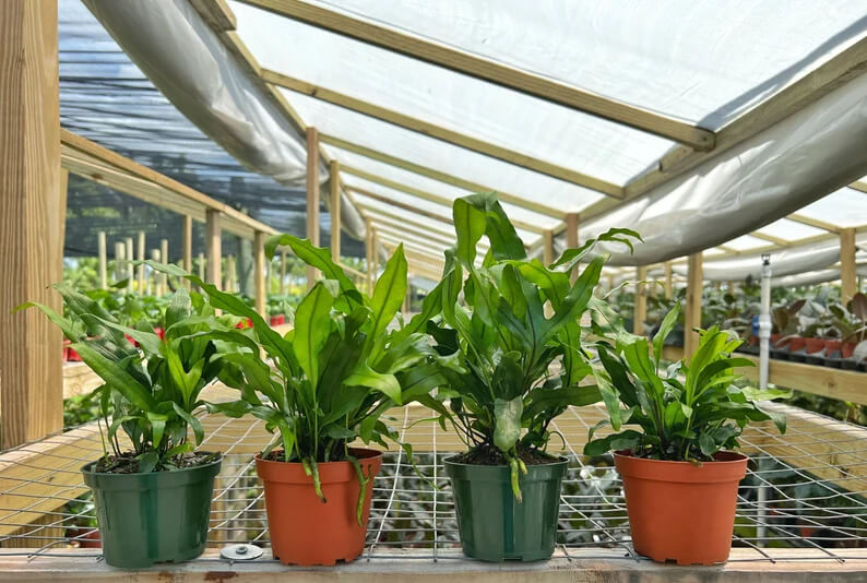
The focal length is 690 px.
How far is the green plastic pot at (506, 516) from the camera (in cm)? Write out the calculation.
Opposite edges: (445, 466), (567, 466)
Actual size ≈ 15.1 cm
Apparent size = 567 - 445 = 122 px
Distance = focal length · actual size / apparent size = 690 · 15.1 / 122 = 85.4 cm
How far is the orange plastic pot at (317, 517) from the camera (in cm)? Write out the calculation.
Opposite edges: (256, 467), (381, 467)
Actual size ≈ 15.3 cm
Apparent size = 381 - 256 = 125 px
Distance = focal length · actual size / apparent size = 690 · 15.3 / 125 = 84.5 cm
